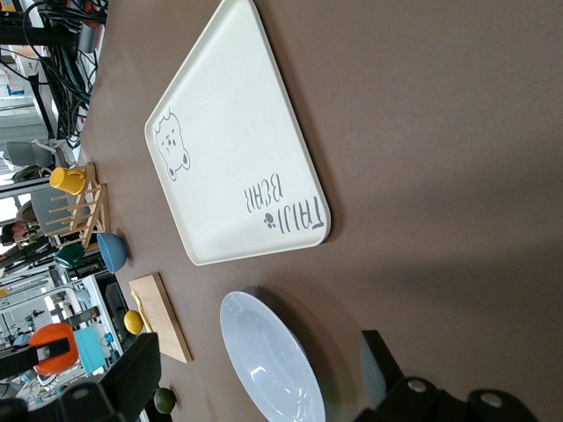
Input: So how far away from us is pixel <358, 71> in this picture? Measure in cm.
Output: 26.4 centimetres
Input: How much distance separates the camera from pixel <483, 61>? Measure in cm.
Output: 19.9 centimetres
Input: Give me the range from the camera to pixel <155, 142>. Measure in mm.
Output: 609 millimetres
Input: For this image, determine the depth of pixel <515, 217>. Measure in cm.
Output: 20.9 centimetres
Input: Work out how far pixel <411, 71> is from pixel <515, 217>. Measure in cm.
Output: 11.7 centimetres
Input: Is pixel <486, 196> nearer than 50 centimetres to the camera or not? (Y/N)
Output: Y
